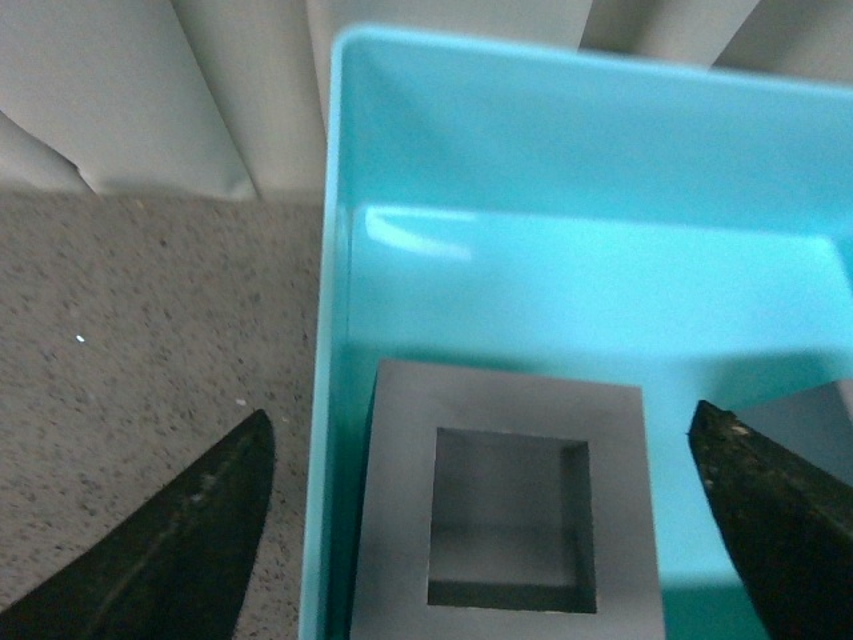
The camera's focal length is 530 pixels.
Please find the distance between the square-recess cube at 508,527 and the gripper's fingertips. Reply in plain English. I estimate 2.9 inches.
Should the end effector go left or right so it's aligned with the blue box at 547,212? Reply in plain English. The answer is right.
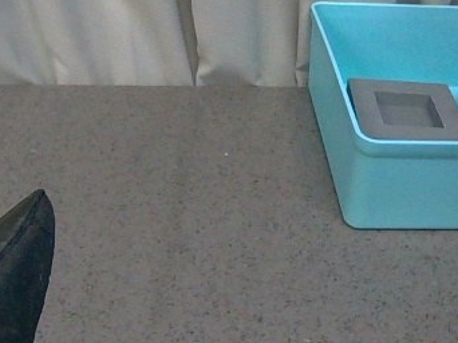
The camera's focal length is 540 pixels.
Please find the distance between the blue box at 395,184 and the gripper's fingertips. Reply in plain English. I estimate 13.1 inches.
